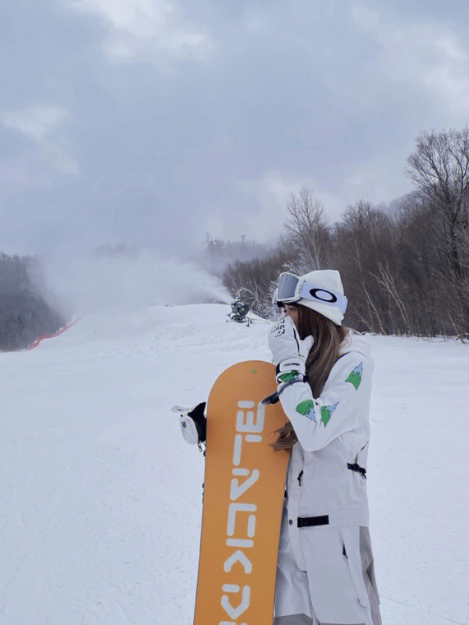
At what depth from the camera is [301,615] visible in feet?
8.29

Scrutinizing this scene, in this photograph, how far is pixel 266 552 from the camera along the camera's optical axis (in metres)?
2.59

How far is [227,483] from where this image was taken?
2731 millimetres

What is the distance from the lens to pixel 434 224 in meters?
40.0

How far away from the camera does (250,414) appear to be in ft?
9.09

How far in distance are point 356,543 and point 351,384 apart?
54cm

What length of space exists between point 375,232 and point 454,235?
1007 centimetres

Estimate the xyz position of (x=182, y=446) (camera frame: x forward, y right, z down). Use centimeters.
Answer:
(1016, -70, 181)

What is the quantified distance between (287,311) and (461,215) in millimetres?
36683

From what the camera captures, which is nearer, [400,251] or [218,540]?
[218,540]

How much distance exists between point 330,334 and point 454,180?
37.7 m

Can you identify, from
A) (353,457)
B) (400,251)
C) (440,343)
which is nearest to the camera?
(353,457)

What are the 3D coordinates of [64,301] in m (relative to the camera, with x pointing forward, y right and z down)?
(69.25, -15.27, -0.94)

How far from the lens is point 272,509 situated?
8.66 feet

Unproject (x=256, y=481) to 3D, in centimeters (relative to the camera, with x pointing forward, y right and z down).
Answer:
(269, 8, 61)

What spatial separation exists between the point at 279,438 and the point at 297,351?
0.34 meters

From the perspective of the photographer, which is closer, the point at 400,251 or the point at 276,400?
the point at 276,400

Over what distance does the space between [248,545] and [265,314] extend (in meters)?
52.1

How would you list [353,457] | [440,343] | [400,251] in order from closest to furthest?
1. [353,457]
2. [440,343]
3. [400,251]

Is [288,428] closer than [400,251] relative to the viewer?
Yes

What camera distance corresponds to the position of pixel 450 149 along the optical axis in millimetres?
38371

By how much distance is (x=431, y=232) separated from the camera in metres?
41.0

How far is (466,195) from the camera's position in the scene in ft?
123
